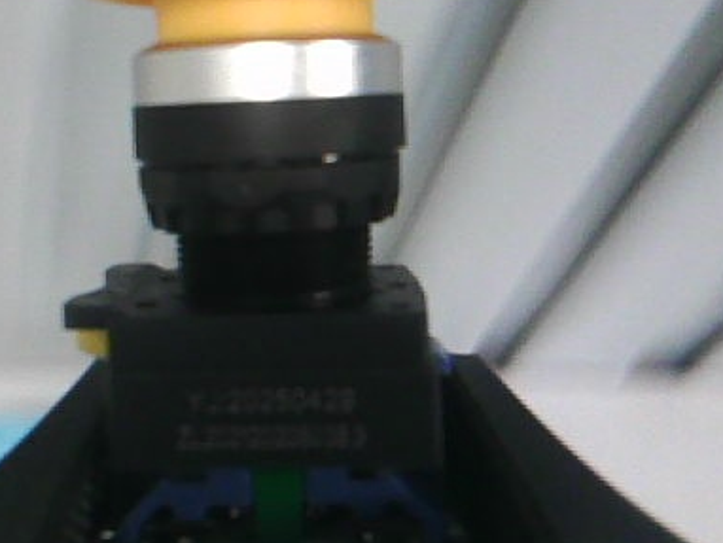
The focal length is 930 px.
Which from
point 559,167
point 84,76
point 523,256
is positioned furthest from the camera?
point 523,256

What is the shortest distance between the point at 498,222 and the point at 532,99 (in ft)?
0.275

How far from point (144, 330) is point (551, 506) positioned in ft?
0.130

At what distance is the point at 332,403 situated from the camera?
9.0 centimetres

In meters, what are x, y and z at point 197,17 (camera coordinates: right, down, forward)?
(-0.016, -0.025, 0.090)

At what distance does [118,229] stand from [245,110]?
0.414 metres

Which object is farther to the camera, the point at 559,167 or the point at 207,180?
the point at 559,167

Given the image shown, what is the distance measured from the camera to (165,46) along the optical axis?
9.3 cm

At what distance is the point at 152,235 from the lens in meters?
0.514

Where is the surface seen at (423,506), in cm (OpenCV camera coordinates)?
(0.6, 2.3, 9.4)

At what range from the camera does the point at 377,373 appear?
9.0cm

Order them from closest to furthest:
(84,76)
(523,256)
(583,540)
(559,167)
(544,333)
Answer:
1. (583,540)
2. (84,76)
3. (559,167)
4. (523,256)
5. (544,333)

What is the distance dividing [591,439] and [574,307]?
0.375 feet

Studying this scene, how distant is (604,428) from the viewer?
68.0 centimetres

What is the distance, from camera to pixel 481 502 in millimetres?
93

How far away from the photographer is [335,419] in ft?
0.297

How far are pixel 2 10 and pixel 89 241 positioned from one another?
159mm

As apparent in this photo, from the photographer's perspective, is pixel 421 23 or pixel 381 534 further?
pixel 421 23

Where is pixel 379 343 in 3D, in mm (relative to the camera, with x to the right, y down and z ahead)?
(2, 7, 90)

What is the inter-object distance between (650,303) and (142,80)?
22.16 inches

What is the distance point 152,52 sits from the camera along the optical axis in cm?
9.3

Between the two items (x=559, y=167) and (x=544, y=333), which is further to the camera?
(x=544, y=333)

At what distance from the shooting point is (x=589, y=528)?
0.080 m
